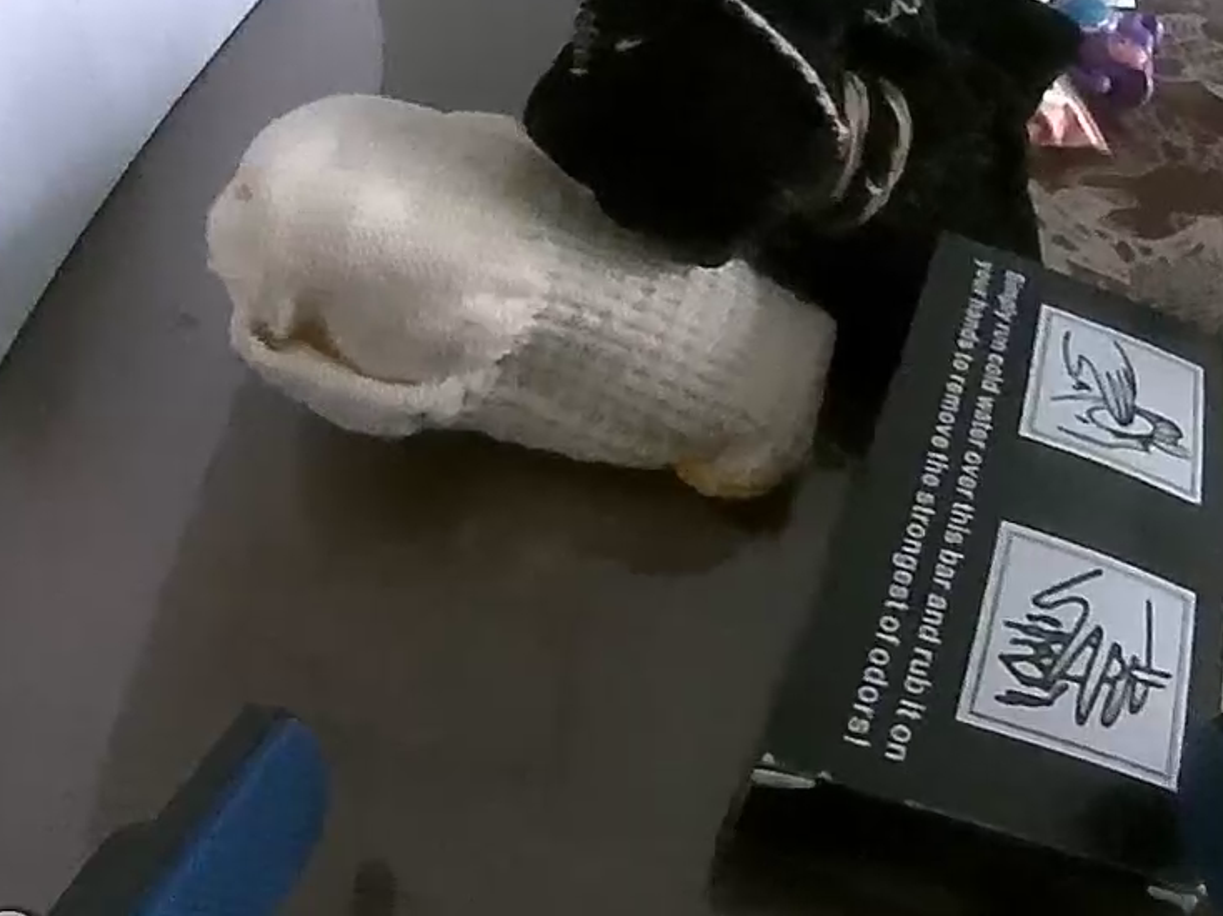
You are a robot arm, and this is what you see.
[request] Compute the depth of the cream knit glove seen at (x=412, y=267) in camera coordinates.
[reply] About 14.4 centimeters.
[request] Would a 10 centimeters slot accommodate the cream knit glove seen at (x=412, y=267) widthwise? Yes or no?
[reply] Yes.
